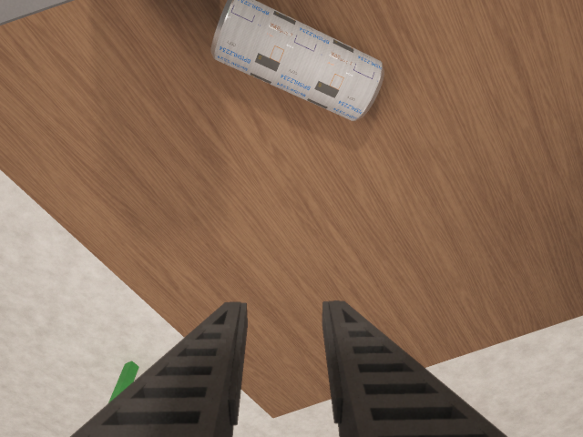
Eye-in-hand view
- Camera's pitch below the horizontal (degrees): 56 deg
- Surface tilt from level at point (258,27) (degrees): 33 deg
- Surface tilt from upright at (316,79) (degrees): 87 deg
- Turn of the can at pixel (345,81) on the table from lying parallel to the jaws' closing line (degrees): 24 deg
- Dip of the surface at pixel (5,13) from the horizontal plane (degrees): 0 deg
